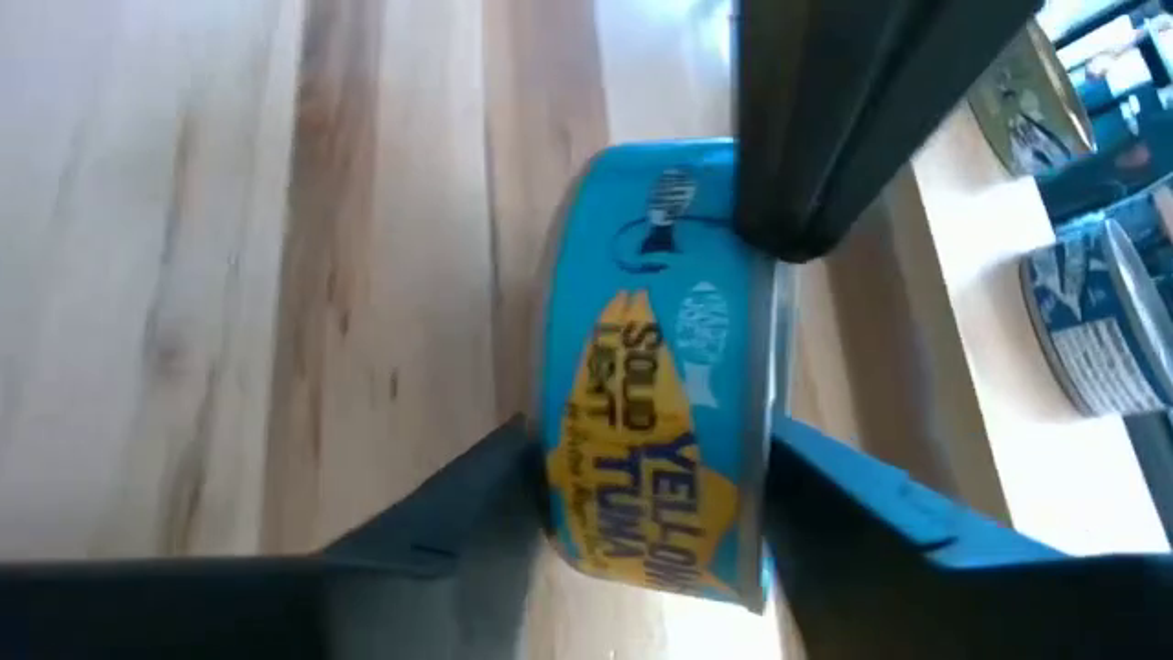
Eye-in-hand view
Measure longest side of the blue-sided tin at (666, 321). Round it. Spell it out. three inches
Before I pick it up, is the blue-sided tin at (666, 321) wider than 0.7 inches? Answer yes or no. yes
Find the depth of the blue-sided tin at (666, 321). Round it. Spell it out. three inches
